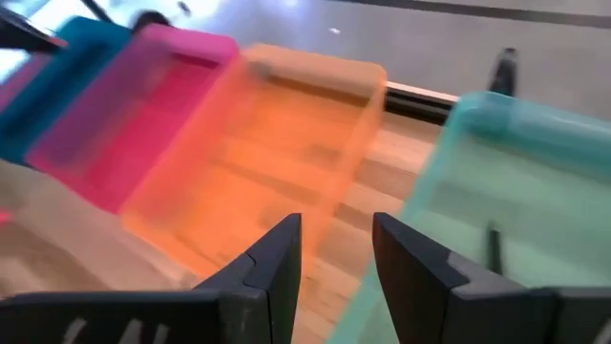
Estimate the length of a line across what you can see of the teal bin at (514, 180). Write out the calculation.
Actual size ~ 14.0 cm
Edges: (502, 265), (541, 105)
Size in pixels = sqrt((541 - 502)**2 + (265 - 105)**2) = 165 px
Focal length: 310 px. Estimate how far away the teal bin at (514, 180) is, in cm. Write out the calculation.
Distance = focal length * actual size / size in pixels = 310 * 14.0 / 165 = 26.3 cm
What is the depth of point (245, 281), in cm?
6.1
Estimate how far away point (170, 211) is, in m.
0.363
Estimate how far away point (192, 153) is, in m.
0.364
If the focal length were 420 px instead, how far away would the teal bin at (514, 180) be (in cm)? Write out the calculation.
Distance = focal length * actual size / size in pixels = 420 * 14.0 / 165 = 35.6 cm
